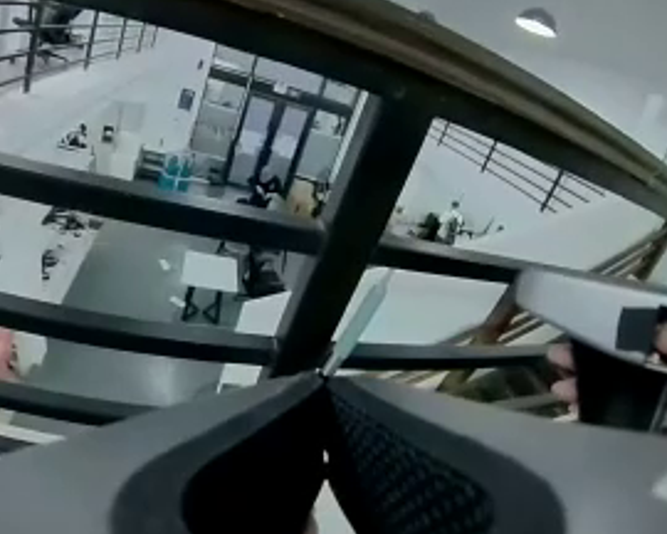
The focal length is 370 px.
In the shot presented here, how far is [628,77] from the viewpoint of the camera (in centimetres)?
377.4

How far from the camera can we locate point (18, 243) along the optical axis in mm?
2895

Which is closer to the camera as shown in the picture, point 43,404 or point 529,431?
point 529,431

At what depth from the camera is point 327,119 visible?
6527mm

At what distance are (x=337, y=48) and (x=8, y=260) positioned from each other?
13.523ft

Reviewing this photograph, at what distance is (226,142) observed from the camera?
20.358ft

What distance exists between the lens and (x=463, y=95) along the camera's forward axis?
31.2cm

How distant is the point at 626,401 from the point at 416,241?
1.006ft

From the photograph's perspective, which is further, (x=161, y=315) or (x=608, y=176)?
(x=161, y=315)

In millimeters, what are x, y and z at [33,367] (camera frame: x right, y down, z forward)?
(-3124, 1192, 3318)

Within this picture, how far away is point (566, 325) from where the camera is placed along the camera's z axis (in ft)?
0.541

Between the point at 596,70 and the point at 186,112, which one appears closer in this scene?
the point at 596,70

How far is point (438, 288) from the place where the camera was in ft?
8.846

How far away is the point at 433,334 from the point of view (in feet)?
9.375

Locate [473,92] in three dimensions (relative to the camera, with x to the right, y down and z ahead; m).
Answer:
(0.131, -0.155, 0.307)

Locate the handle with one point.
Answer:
(352, 320)

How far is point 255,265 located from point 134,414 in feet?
15.456

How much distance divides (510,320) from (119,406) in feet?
10.498
